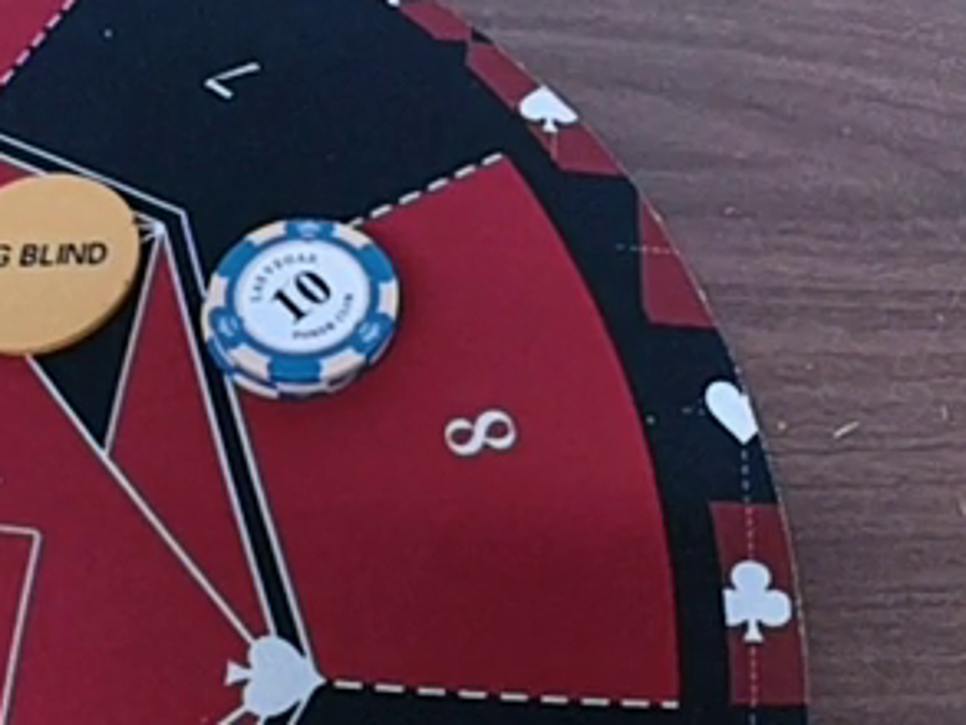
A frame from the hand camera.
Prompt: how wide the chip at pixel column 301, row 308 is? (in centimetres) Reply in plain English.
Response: The chip at pixel column 301, row 308 has a width of 4.1 centimetres.

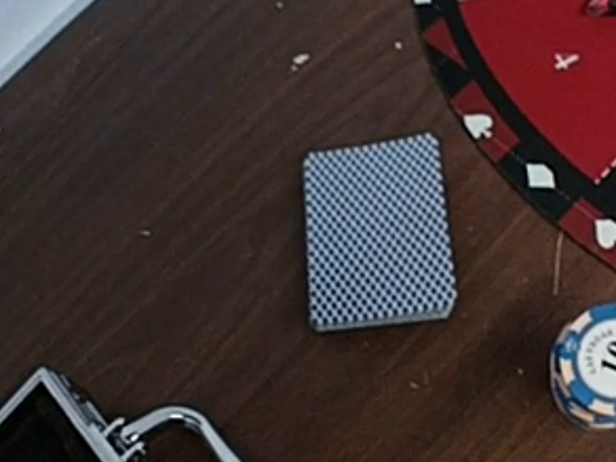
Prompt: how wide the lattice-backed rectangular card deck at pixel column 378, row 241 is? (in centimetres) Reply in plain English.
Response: The lattice-backed rectangular card deck at pixel column 378, row 241 has a width of 6.2 centimetres.

